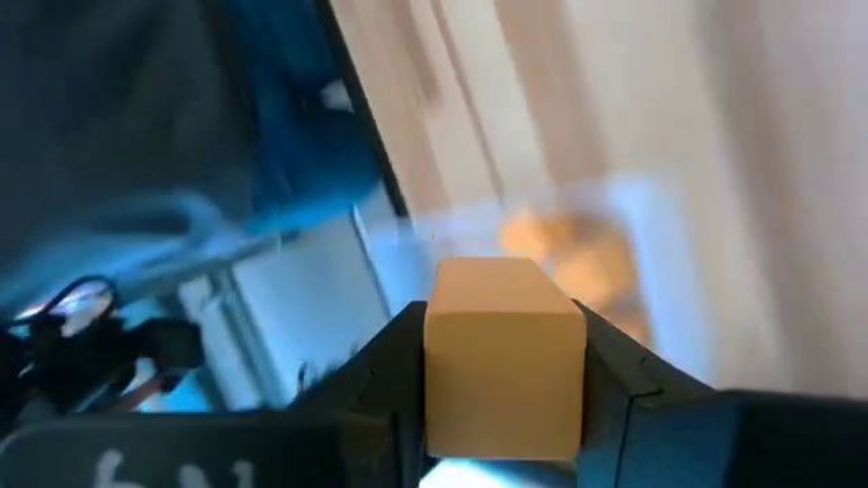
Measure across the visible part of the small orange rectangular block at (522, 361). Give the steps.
Real size ≈ 2.8 cm
Edges: (425, 357), (585, 364)
Apparent size = sqrt((585 - 425)^2 + (364 - 357)^2) = 160 px
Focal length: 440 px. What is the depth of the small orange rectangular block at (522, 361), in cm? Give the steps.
Depth = focal length * real size / apparent size = 440 * 2.8 / 160 = 7.7 cm
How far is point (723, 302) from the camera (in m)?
0.212
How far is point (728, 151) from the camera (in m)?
0.187
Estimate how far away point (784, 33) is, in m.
0.161
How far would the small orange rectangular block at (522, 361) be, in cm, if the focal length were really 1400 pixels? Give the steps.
Depth = focal length * real size / apparent size = 1400 * 2.8 / 160 = 24.5 cm
